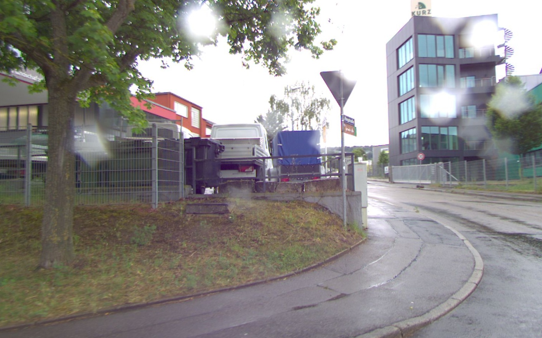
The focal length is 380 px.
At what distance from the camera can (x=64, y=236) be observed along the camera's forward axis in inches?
251

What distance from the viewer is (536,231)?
8.51 meters

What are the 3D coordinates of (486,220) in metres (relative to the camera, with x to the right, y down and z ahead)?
(6.09, 1.41, 10.39)

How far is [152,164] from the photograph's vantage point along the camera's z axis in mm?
8741

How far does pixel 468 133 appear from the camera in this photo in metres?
51.0

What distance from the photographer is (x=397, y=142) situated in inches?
2201

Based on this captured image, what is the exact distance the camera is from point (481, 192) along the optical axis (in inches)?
897

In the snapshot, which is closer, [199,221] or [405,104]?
[199,221]

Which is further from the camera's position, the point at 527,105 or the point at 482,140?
the point at 482,140

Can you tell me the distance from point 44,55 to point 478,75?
56.9 meters

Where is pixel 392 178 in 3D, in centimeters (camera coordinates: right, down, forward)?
(1562, 118, 4796)

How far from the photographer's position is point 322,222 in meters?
6.77

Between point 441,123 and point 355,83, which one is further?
point 441,123

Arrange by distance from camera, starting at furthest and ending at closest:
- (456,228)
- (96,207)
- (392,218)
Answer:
(392,218) → (456,228) → (96,207)

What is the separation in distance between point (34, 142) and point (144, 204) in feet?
22.7

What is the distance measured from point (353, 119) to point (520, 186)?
2064 centimetres

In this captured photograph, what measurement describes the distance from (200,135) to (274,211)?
2559mm

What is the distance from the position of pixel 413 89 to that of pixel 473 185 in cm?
2539

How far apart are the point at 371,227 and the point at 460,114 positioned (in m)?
48.0

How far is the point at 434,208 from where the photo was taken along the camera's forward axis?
13671 millimetres

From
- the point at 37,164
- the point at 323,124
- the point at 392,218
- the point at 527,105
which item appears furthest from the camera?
the point at 323,124

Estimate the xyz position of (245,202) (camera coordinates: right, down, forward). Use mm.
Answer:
(-494, 638, 7453)

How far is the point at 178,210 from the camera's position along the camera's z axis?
7.01 m
